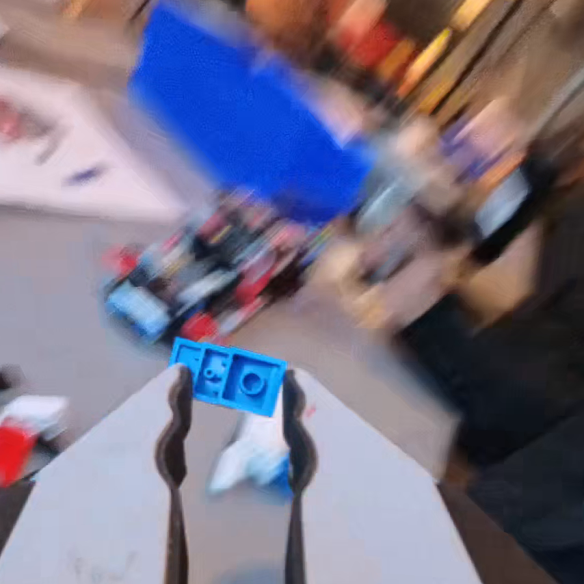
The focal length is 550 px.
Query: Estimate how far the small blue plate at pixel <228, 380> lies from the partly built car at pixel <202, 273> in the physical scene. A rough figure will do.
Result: 10 inches.
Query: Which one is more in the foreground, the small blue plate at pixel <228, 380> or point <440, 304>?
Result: The small blue plate at pixel <228, 380>.
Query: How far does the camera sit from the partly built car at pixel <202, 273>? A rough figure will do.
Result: 16 inches.
